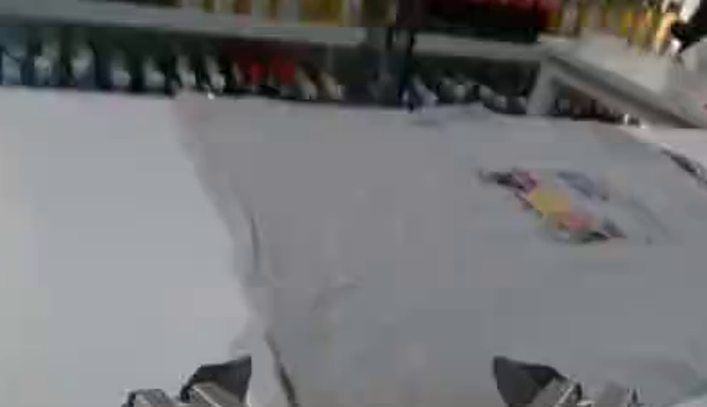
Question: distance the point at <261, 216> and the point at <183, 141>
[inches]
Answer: 5

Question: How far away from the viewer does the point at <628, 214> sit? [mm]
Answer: 563

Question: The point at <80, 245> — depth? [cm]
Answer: 37

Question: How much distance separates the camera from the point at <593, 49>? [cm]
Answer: 132

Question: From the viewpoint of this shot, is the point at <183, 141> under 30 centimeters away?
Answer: No

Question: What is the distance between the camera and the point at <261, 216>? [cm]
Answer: 44

